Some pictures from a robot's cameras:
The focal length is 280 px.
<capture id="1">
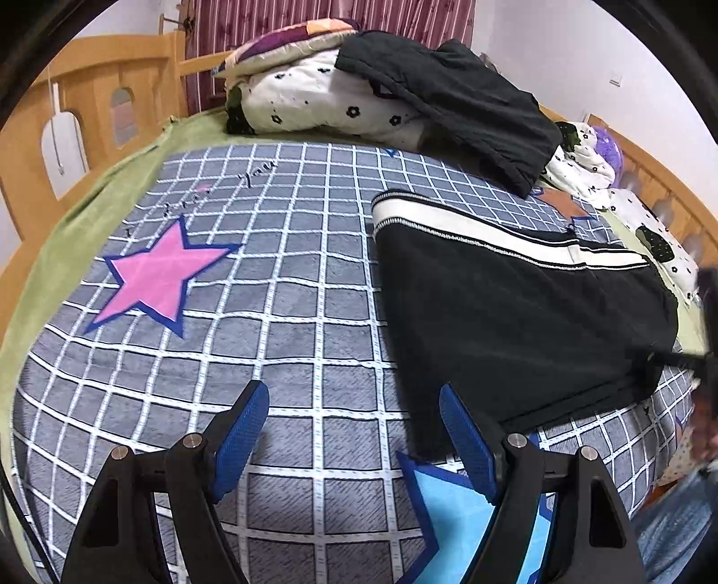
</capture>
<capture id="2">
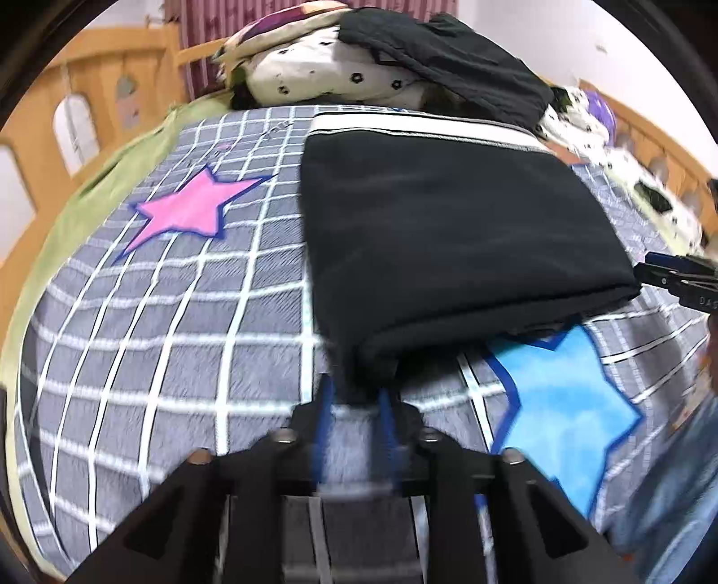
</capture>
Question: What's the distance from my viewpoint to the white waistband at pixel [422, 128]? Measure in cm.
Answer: 23.9 cm, roughly.

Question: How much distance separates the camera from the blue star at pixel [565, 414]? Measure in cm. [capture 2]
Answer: 11.6 cm.

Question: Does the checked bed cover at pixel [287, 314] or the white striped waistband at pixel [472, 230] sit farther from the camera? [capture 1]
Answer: Probably the white striped waistband.

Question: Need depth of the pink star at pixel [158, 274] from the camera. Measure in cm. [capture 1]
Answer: The camera is 22.5 cm from the pink star at pixel [158, 274].

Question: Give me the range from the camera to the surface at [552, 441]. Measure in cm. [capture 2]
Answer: The surface at [552, 441] sits about 10.8 cm away.

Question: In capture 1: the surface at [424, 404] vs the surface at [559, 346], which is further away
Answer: The surface at [559, 346], I'd say.

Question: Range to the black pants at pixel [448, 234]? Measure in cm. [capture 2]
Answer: Roughly 14.4 cm from the viewpoint.

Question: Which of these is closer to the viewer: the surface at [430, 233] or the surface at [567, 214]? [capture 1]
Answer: I'd say the surface at [430, 233].

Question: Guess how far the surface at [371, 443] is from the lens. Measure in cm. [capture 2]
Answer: Estimated at 11.0 cm.

